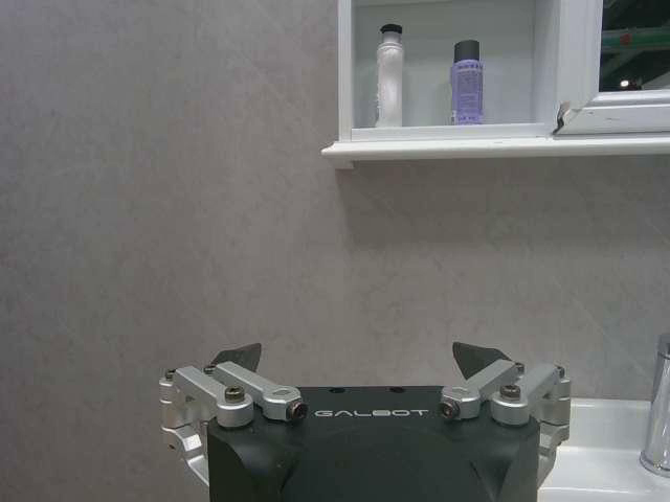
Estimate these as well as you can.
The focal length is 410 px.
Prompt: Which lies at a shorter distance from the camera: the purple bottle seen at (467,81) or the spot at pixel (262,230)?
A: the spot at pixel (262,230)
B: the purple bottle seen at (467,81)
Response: B

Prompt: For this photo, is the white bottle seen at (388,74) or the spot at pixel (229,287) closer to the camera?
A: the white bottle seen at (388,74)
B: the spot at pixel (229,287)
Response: A

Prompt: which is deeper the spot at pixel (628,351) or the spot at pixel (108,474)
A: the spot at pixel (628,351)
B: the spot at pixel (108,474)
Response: B

